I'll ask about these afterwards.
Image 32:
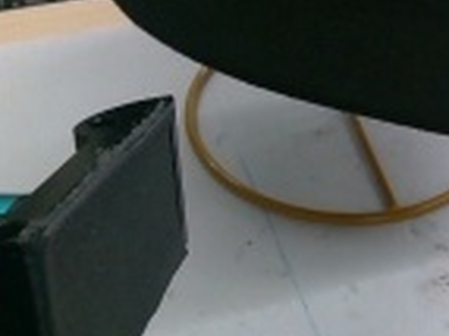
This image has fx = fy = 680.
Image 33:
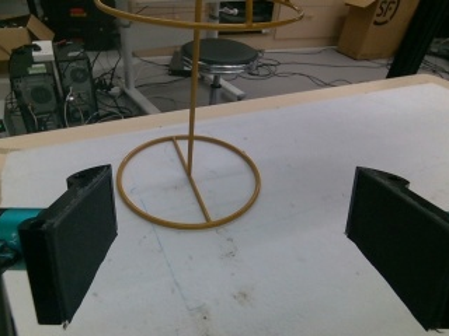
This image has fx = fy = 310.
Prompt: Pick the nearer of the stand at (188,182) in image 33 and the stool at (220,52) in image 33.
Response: When the stand at (188,182) in image 33 and the stool at (220,52) in image 33 are compared by distance to the camera, the closer is the stand.

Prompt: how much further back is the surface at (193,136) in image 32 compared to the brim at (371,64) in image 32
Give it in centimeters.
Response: How much farther the surface at (193,136) in image 32 is than the brim at (371,64) in image 32 from the camera: 16.0 centimeters.

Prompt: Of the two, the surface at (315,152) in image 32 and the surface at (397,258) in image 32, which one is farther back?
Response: From the camera's viewpoint, the farther of the surface at (315,152) in image 32 and the surface at (397,258) in image 32 is the surface at (315,152) in image 32.

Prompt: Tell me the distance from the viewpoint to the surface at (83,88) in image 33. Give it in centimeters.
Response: The surface at (83,88) in image 33 sits 153.2 centimeters from the camera.

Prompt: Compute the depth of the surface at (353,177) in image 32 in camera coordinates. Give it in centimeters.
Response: From where the picture was taken, the surface at (353,177) in image 32 is about 30.6 centimeters away.

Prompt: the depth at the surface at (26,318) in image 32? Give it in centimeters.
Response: The surface at (26,318) in image 32 is at a depth of 7.3 centimeters.

